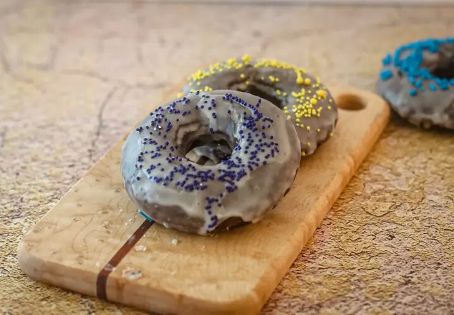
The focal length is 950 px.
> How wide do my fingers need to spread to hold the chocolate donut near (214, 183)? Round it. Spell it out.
Eight centimetres.
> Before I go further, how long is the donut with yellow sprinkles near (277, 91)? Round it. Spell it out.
Eight centimetres.
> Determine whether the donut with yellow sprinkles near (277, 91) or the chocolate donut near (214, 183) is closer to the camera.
The chocolate donut.
